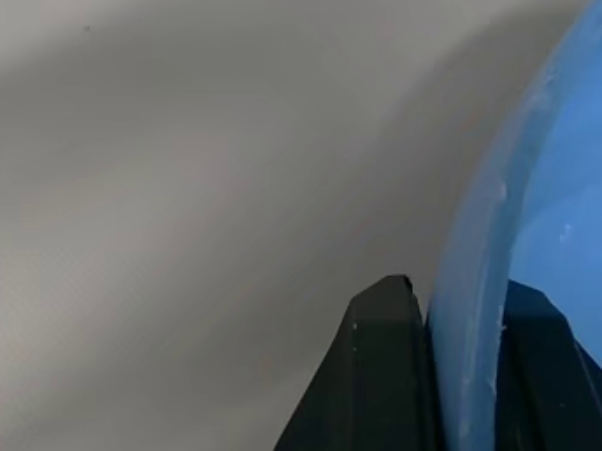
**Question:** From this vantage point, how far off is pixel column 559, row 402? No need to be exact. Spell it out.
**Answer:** sixty-two millimetres

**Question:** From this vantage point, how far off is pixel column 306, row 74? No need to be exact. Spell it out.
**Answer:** one hundred forty-one millimetres

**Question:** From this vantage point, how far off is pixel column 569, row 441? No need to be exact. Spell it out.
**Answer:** fifty-nine millimetres

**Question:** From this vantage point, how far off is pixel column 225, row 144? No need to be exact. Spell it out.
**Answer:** one hundred thirty-one millimetres

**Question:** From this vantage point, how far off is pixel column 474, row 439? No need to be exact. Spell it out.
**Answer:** sixty-two millimetres

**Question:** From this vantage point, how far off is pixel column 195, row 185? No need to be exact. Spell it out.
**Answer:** one hundred twenty-eight millimetres

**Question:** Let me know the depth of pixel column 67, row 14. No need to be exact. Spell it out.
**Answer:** one hundred thirty-five millimetres

